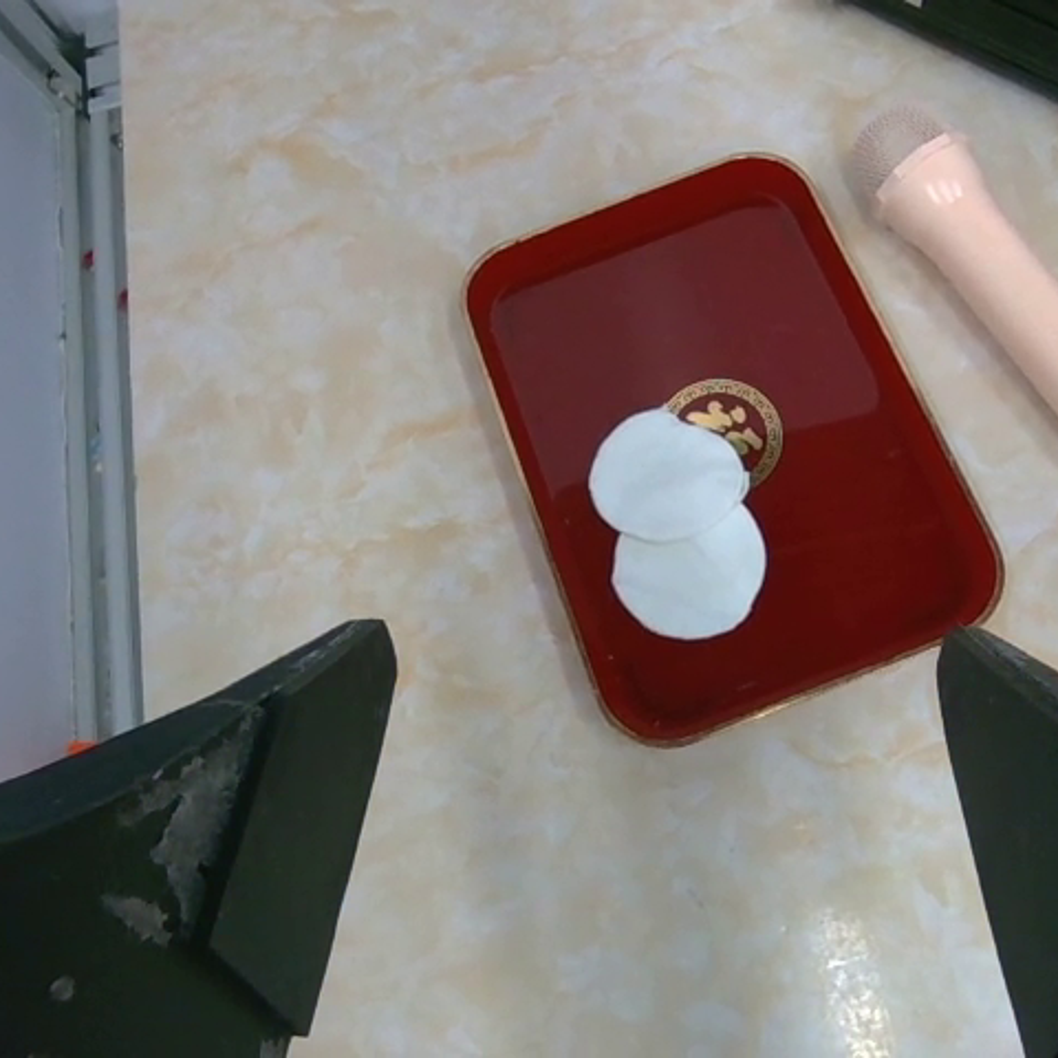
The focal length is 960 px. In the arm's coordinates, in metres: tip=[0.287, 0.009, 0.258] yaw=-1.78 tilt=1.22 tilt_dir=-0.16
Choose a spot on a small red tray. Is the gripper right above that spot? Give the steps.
Small red tray: pixel (684, 303)
Where the gripper would land: (735, 787)
Error right in the image: about -0.017 m
Error up in the image: about 0.214 m
Image right, in the arm's axes = (cos(yaw), sin(yaw)) = (cos(-1.78), sin(-1.78)) = (-0.208, -0.978)
Image up, in the arm's axes = (-sin(yaw), cos(yaw)) = (0.978, -0.208)
Move = error right * image right + error up * image up = -0.017 * (-0.208, -0.978) + 0.214 * (0.978, -0.208) = (0.213, -0.028) m
Goal = tip + move = (0.287, 0.009) + (0.213, -0.028) = (0.500, -0.019) m
Length of the move = sqrt(0.213^2 + (-0.028)^2) = 0.215 m
Lined up (within 0.02 m)? 0.215 >= 0.02, so no
